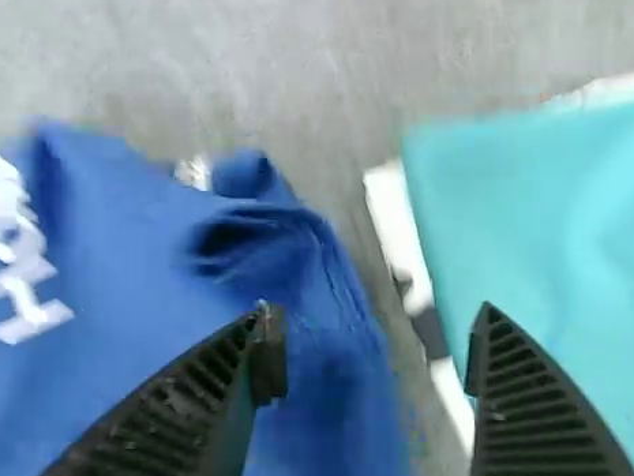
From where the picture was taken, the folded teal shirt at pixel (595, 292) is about 8.3 inches away.
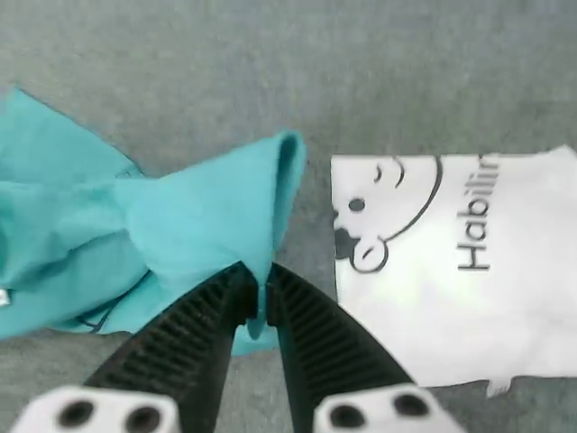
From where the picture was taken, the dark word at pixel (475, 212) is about 11.1 inches away.
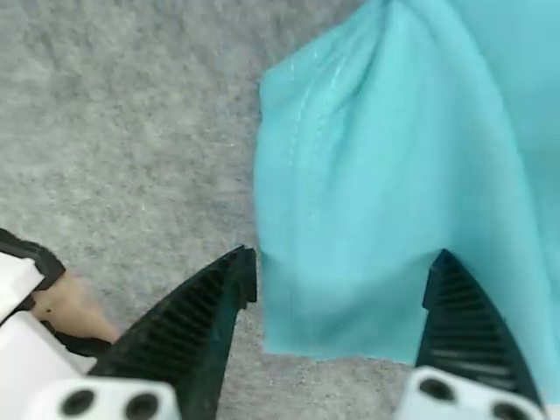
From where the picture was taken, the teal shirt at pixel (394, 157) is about 4.3 inches away.
